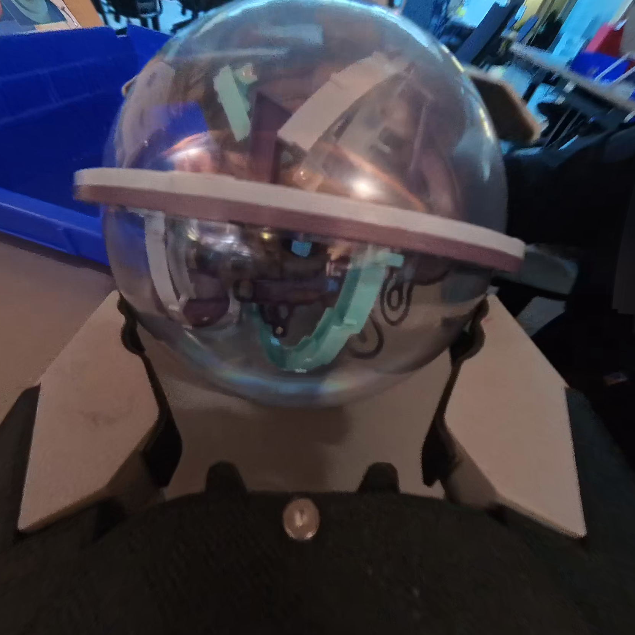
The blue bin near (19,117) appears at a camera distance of 0.25 m.
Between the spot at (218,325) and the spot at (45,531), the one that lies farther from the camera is the spot at (218,325).
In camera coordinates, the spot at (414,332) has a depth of 0.09 m.
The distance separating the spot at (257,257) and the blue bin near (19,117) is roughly 0.35 m.
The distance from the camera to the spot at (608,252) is 0.33 m.
